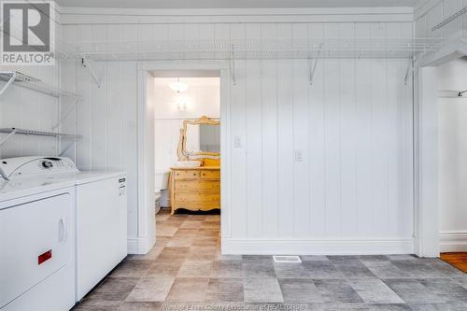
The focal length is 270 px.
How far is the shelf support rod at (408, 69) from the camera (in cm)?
276.6
